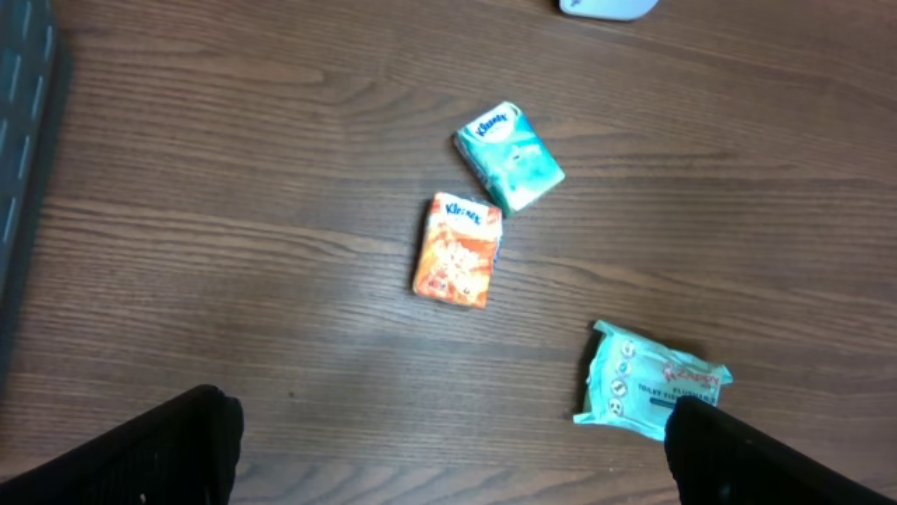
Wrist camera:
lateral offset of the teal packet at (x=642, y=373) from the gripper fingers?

0.146 metres to the right

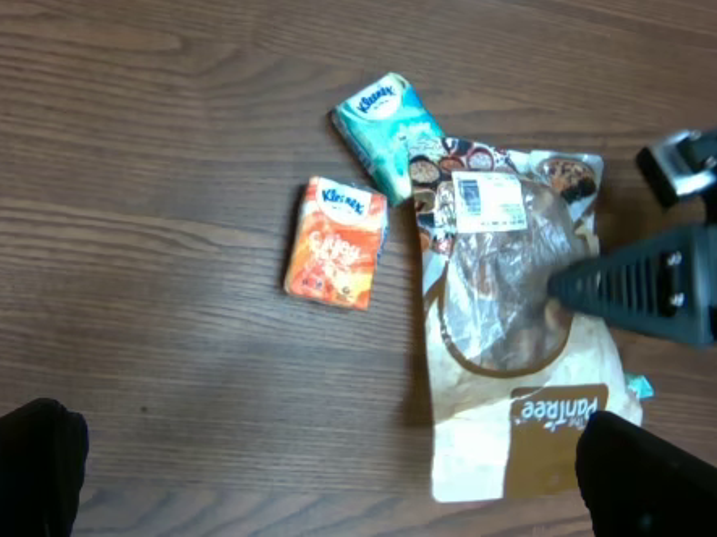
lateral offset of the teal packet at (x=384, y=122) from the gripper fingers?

0.036 metres to the right

